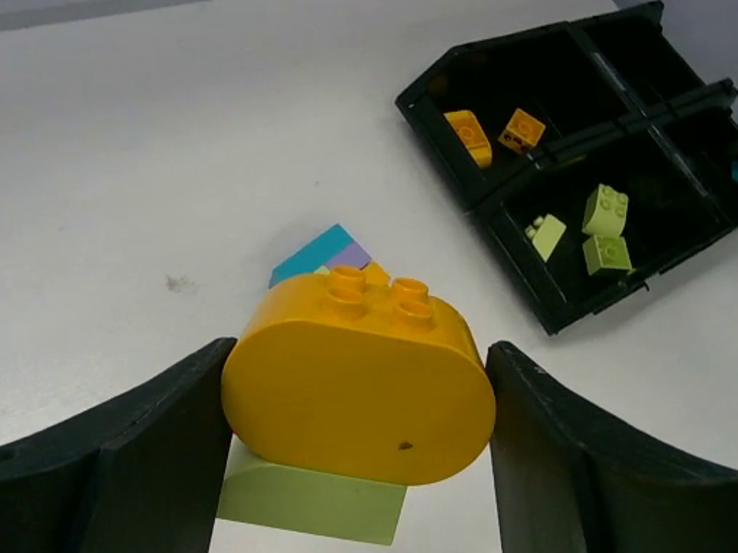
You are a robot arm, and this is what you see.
Prompt: Compared to the orange lego near column 352, row 378, is the black divided plastic tray near column 637, row 124 more to the left or to the right in this photo?
Response: right

Prompt: As the image shows it, is the orange lego near column 352, row 378 left or right of the little yellow-green plastic lego brick near column 607, row 206?
Response: left

Prompt: Which direction on screen, down or up, brings the orange lego near column 352, row 378 to the black divided plastic tray near column 637, row 124?
Response: up

